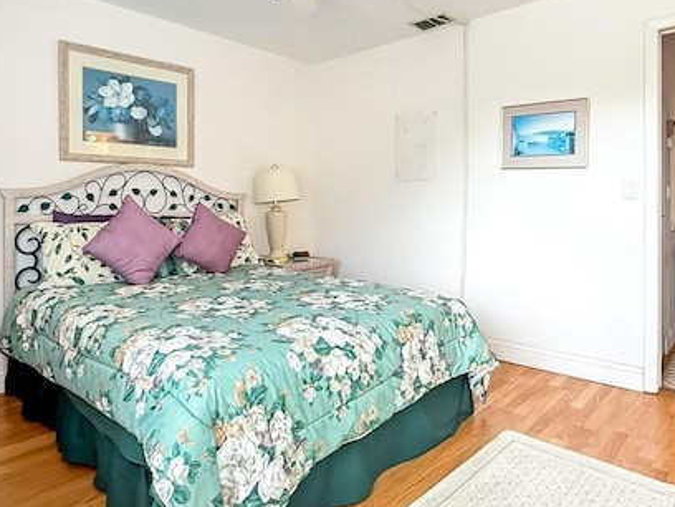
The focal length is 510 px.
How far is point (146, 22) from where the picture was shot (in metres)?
3.51

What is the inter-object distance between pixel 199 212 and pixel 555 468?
8.19 feet

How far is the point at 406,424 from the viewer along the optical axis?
2352 millimetres

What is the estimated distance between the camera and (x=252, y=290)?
274cm

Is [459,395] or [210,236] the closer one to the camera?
[459,395]

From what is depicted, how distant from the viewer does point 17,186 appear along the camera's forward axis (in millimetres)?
3050

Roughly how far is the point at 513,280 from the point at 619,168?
3.36 feet

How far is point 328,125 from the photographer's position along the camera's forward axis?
4.72 metres

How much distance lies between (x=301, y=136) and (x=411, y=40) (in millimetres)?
1348

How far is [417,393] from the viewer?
7.47 feet

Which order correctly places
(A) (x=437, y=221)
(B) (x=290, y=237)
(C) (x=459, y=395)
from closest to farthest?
(C) (x=459, y=395), (A) (x=437, y=221), (B) (x=290, y=237)

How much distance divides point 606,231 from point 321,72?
9.32 feet

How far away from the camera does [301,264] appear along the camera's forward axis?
4.16 metres

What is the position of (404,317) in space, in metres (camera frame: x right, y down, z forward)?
(0.30, 0.27, 2.31)

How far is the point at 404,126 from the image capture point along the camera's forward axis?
13.6 feet

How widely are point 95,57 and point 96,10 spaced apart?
313 millimetres

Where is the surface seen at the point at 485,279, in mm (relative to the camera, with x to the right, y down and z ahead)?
(1089, 175, 3811)

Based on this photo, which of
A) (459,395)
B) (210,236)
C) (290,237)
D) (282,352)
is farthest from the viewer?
(290,237)

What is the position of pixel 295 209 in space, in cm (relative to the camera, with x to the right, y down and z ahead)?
(-40, -43, 479)

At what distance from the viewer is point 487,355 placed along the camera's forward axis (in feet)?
8.62

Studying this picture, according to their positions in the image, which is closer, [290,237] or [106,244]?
[106,244]

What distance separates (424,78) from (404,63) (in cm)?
25

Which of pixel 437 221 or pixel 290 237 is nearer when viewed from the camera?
pixel 437 221
